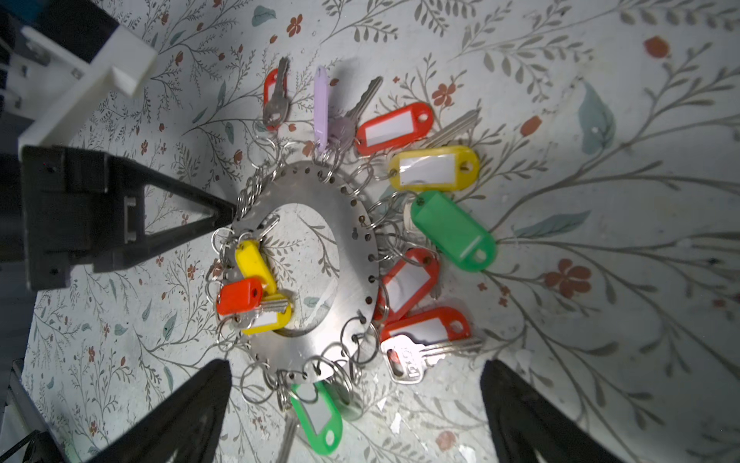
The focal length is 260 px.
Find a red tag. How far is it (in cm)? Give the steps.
Pixel: (240, 295)
Edges: (236, 281), (242, 312)
Size in the image = sqrt((242 - 236)^2 + (312 - 281)^2) = 32 px
Real size: about 2.2 cm
Depth = focal length * real size / size in the image = 260 * 2.2 / 32 = 17.9 cm
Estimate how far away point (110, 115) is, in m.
0.368
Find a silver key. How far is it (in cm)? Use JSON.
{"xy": [424, 355], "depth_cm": 13.9}
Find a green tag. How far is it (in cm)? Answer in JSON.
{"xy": [316, 417], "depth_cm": 16.6}
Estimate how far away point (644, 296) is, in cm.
10.2
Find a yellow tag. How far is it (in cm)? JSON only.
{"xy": [254, 261], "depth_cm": 19.4}
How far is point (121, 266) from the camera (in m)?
0.160
